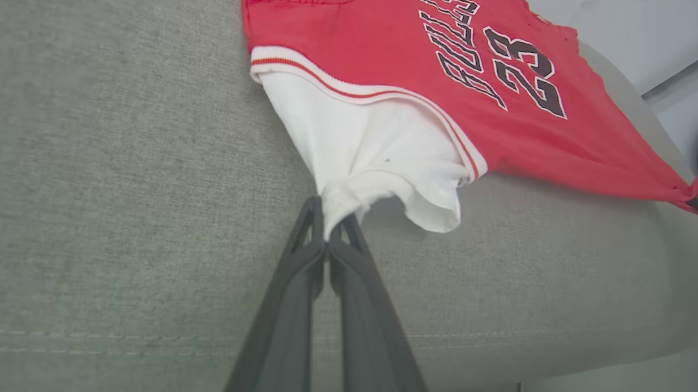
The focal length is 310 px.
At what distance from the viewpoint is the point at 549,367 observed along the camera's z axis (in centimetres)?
22.6

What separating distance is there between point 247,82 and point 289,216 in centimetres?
7.9

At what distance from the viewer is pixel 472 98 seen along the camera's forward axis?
0.764 feet

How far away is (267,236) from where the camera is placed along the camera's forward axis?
0.149 m

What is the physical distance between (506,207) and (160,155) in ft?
0.718

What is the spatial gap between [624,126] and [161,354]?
457 millimetres

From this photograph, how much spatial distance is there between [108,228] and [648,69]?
133.0cm

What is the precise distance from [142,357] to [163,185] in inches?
2.81

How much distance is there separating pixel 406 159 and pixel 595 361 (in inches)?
9.82

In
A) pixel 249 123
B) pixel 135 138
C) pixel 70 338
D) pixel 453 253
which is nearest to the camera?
pixel 70 338

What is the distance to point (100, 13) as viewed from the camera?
144 mm

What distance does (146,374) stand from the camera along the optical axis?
12.0 cm

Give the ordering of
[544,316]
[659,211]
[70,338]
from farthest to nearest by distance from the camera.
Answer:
[659,211]
[544,316]
[70,338]

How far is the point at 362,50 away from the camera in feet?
0.676

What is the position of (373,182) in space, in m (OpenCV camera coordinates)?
(0.012, -0.006, 0.143)

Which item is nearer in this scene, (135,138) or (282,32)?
(135,138)

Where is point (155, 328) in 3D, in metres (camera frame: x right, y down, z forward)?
(-0.079, 0.054, 0.123)

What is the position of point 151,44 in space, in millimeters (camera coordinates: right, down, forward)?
(-103, -79, 150)

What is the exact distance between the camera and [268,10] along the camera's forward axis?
18.2 cm

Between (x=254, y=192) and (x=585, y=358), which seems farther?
(x=585, y=358)

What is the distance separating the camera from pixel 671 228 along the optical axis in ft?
1.080

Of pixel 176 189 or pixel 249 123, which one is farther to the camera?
pixel 249 123

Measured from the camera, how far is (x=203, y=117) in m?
0.151
